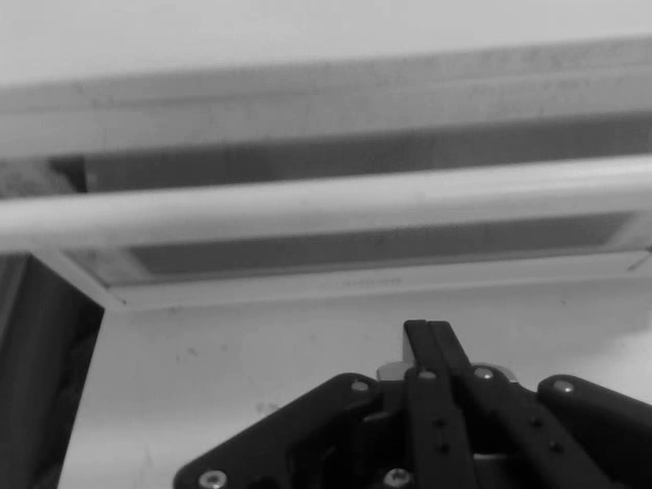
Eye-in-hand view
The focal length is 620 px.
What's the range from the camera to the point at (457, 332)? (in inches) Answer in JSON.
{"answer_in": 19.6}
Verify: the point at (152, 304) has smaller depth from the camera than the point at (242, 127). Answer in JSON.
{"answer": false}
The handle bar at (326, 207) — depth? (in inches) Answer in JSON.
{"answer_in": 9.7}
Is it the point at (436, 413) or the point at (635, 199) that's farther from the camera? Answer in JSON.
{"answer": "point at (635, 199)"}
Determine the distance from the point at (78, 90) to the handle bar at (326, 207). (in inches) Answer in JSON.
{"answer_in": 4.3}
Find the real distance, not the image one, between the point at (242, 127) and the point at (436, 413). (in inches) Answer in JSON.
{"answer_in": 7.3}
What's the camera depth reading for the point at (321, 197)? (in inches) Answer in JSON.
{"answer_in": 9.7}
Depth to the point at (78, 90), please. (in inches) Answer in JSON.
{"answer_in": 9.8}
